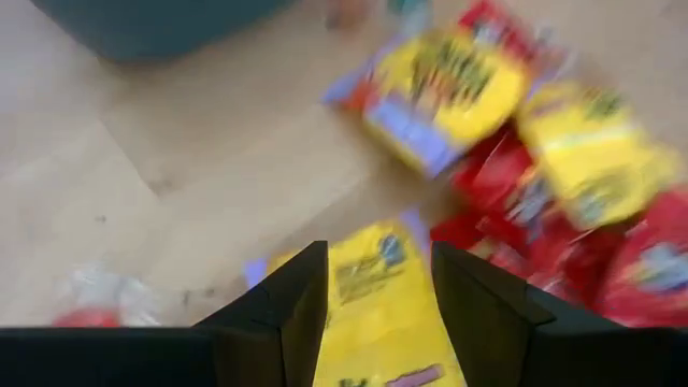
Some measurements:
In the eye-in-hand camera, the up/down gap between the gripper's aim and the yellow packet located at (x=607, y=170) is 16 millimeters up.
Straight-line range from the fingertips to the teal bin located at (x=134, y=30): 130 millimeters.
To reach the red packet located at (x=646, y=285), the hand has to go right.
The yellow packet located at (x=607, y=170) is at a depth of 147 millimeters.
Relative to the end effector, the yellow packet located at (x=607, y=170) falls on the right.
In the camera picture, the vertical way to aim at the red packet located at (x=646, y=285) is down.
